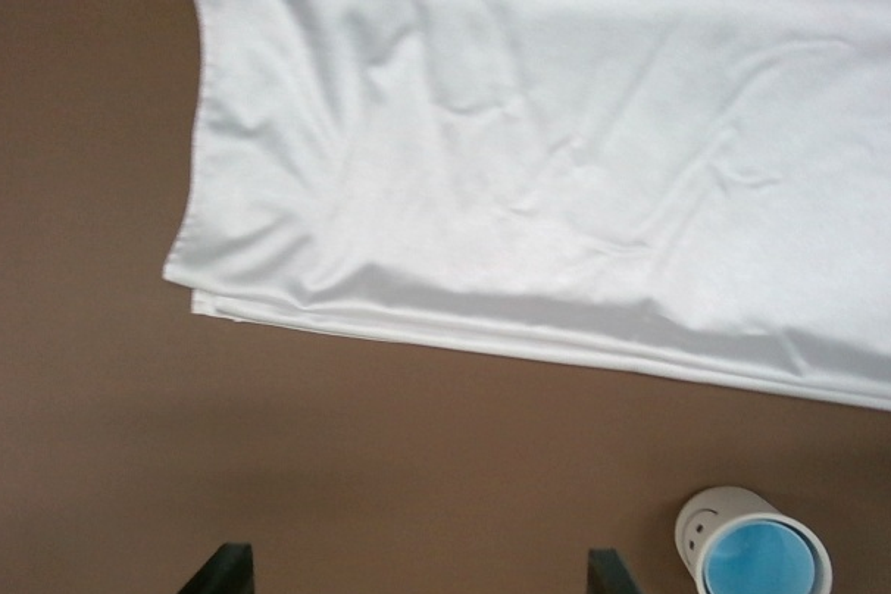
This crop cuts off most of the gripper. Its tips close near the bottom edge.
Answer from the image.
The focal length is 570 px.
How far is the cup from me, looking through this camera? Answer in a sentence. Answer: Measured from the camera, the cup is 46.3 cm away.
Is the cup to your left, gripper-wise? Answer: No.
